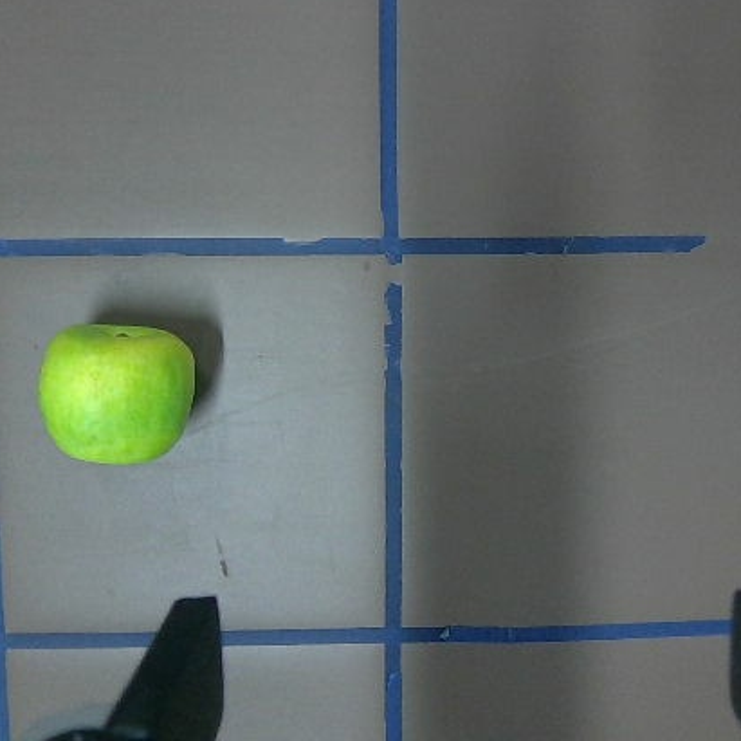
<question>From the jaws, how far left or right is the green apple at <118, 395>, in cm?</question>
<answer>The side offset from the fingertips to the green apple at <118, 395> works out to 16.1 centimeters left.</answer>
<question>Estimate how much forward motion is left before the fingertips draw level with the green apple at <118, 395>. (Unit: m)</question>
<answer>Counting only the direction the gripper points, the green apple at <118, 395> is ahead of the jaw tips by 0.262 meters.</answer>
